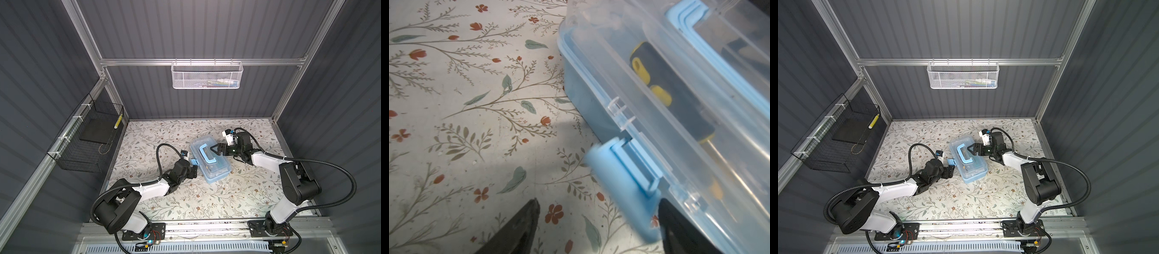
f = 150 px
How far from the camera would you say the screwdriver located at (x=666, y=90) is? Give it in m. 0.099 meters
what in-plane offset gets the end effector aligned with the screwdriver located at (x=666, y=90) in the wrist cam view
Give it in m. 0.047 meters right / 0.062 meters up
